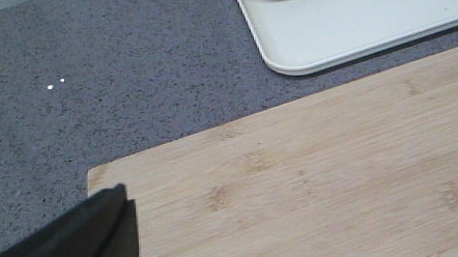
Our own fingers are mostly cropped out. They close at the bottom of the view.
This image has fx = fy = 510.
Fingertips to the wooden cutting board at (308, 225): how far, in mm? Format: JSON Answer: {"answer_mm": 181}
